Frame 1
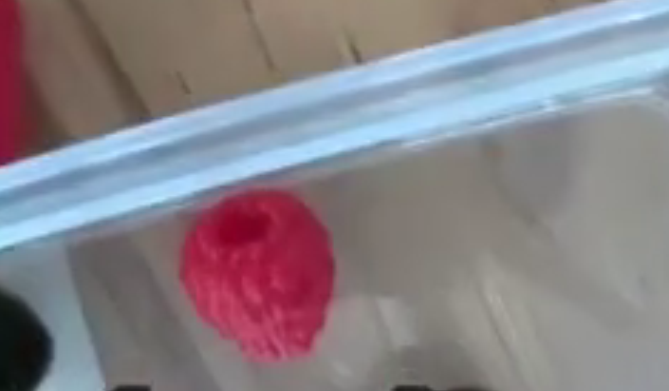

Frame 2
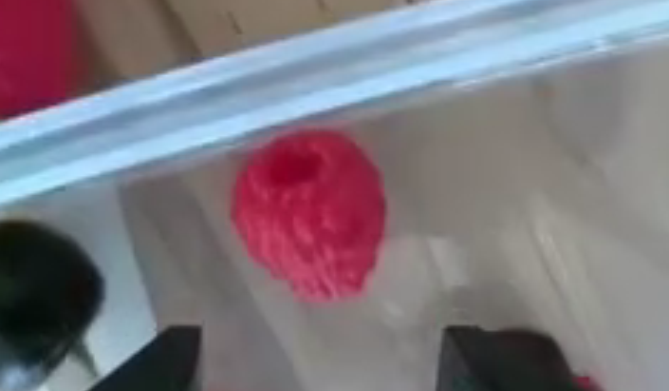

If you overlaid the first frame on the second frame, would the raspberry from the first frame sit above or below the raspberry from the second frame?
below
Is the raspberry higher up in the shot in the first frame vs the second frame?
no
